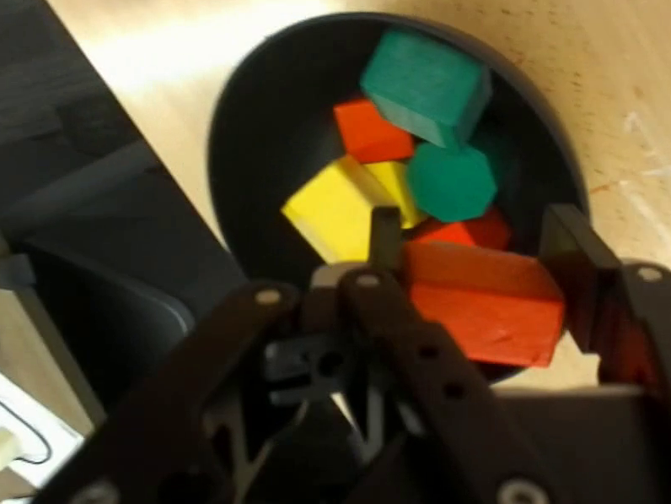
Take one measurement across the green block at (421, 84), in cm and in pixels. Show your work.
Actual size ≈ 4.7 cm
Endpoints: (371, 59), (480, 114)
Size in pixels = √((480 - 371)² + (114 - 59)²) = 122 px
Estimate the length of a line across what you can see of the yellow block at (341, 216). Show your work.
Actual size ≈ 4.0 cm
Endpoints: (310, 244), (379, 183)
Size in pixels = √((379 - 310)² + (244 - 183)²) = 92 px
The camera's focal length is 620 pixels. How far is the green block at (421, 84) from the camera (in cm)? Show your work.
Depth = focal length × actual size / size in pixels = 620 × 4.7 / 122 = 23.9 cm
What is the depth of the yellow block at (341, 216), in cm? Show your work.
Depth = focal length × actual size / size in pixels = 620 × 4.0 / 92 = 27.0 cm
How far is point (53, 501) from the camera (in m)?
0.072
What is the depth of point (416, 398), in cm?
8.4
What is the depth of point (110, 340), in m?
1.305
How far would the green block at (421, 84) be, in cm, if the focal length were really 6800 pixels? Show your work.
Depth = focal length × actual size / size in pixels = 6800 × 4.7 / 122 = 262.0 cm
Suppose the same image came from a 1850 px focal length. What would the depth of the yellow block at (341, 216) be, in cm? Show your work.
Depth = focal length × actual size / size in pixels = 1850 × 4.0 / 92 = 80.4 cm
